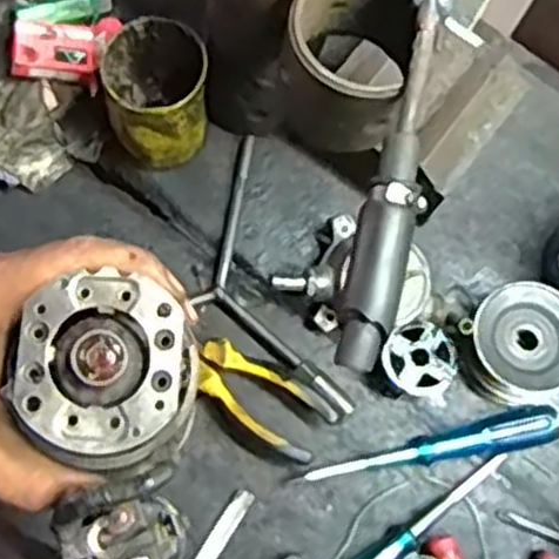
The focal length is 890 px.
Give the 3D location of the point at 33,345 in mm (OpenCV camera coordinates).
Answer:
(-95, 26, 336)

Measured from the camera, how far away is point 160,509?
40.5 cm

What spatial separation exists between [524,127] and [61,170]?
383 millimetres

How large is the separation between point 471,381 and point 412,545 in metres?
0.133

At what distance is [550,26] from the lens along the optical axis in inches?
69.37

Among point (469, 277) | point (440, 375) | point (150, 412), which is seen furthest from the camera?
point (469, 277)

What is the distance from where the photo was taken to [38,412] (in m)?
0.329

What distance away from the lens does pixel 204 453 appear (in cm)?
67.1

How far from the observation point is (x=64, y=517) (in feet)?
1.127

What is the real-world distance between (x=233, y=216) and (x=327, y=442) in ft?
0.619

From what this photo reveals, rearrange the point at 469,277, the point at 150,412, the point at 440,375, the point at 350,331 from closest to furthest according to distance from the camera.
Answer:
the point at 150,412 → the point at 350,331 → the point at 440,375 → the point at 469,277

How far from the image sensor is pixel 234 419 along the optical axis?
0.665 meters

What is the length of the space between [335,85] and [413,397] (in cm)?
28.5

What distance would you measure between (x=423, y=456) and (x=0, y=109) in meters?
0.430

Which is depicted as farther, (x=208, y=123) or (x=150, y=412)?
(x=208, y=123)

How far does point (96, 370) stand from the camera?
1.105ft

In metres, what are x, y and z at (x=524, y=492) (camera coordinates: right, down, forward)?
(0.180, 0.158, 0.683)

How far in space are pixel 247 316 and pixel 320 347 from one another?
6.2 cm

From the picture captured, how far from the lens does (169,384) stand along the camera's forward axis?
0.338 meters

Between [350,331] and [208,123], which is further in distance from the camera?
[208,123]

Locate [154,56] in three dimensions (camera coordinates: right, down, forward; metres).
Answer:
(-0.100, -0.178, 0.694)

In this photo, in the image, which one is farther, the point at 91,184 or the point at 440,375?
the point at 91,184

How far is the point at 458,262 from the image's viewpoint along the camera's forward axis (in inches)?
28.43
